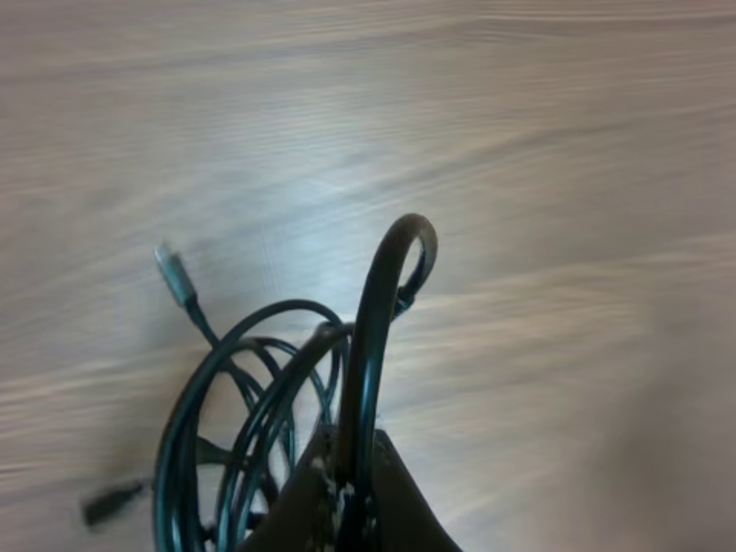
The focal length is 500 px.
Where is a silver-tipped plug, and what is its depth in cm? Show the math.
Pixel: (166, 255)
Endpoints: (161, 243), (186, 299)
Apparent size = √((186 - 161)² + (299 - 243)²) = 61 px
Physical size ≈ 4.5 cm
Depth = focal length · physical size / apparent size = 500 · 4.5 / 61 = 36.9 cm
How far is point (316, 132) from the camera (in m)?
0.388
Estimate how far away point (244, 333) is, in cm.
36.8
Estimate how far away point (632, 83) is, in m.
0.446
